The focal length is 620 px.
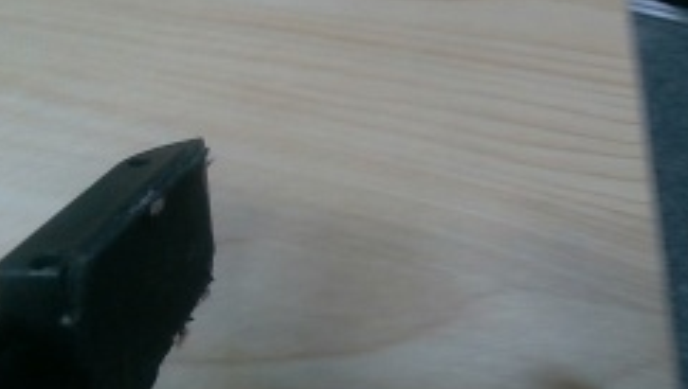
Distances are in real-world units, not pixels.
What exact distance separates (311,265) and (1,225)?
6.3 centimetres

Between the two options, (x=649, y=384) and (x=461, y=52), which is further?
(x=461, y=52)

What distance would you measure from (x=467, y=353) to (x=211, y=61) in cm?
9.6

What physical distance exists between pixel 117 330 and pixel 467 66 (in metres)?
0.122

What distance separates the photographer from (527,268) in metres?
0.132

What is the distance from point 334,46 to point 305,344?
82mm

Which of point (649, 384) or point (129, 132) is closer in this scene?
point (649, 384)

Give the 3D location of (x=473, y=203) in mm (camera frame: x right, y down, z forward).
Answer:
(30, 2, 141)

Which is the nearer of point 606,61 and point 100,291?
point 100,291

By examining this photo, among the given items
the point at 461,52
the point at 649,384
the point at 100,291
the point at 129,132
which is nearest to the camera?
the point at 100,291

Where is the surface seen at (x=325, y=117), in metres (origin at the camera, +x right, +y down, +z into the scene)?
(-0.004, -0.019, 0.152)

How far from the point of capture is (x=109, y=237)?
6.9cm

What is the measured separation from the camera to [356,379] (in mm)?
118

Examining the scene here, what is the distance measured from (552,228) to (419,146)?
37 mm

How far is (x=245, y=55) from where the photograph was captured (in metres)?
0.163

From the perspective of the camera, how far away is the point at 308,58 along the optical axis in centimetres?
16.4

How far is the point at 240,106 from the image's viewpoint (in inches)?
6.01

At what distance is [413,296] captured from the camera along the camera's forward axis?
128 millimetres

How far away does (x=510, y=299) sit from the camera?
0.129m

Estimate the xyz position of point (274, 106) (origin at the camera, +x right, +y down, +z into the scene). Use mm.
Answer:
(-17, -22, 153)

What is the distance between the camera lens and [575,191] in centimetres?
14.5

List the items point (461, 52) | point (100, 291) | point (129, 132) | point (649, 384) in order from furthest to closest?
point (461, 52) → point (129, 132) → point (649, 384) → point (100, 291)

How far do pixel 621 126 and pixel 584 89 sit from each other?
0.049 ft
